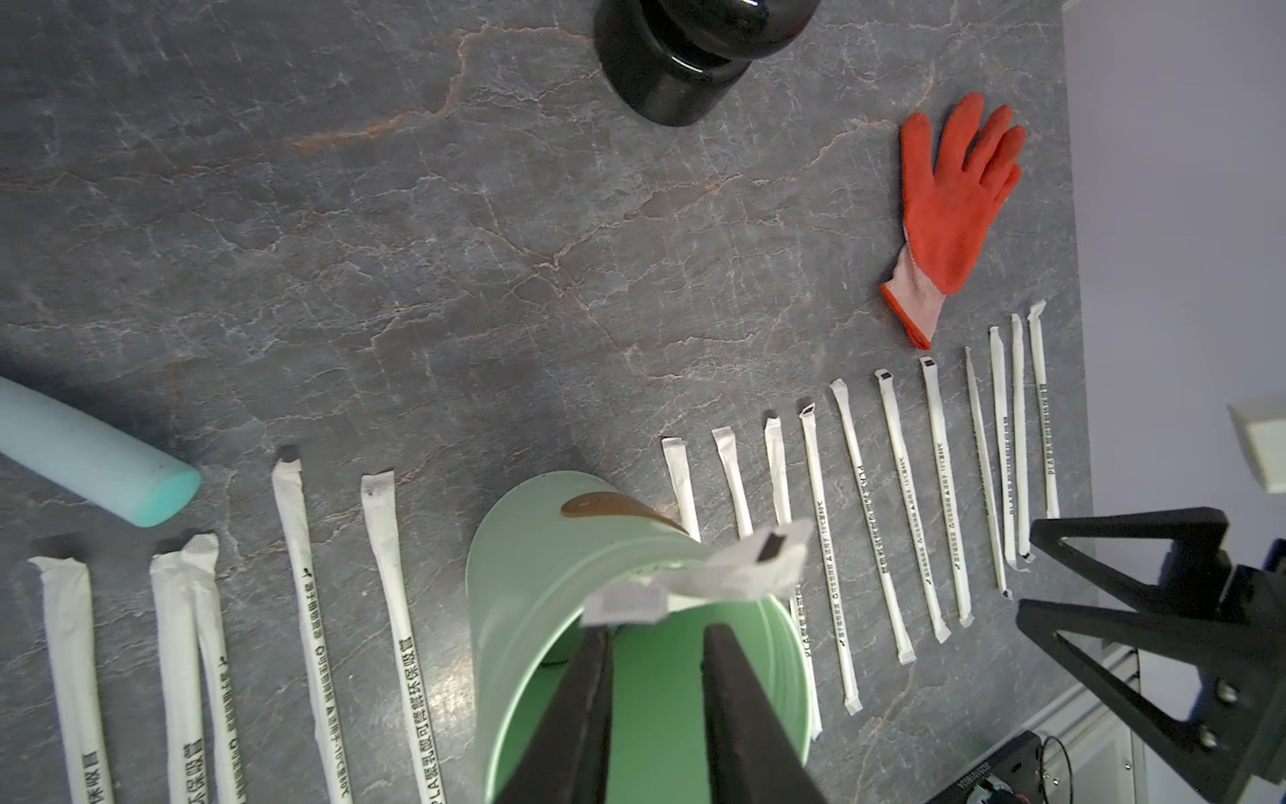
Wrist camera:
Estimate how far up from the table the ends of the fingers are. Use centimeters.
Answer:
Approx. 18.5 centimetres
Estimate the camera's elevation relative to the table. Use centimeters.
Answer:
Approx. 27.2 centimetres
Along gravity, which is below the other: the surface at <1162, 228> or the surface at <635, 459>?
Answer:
The surface at <635, 459>
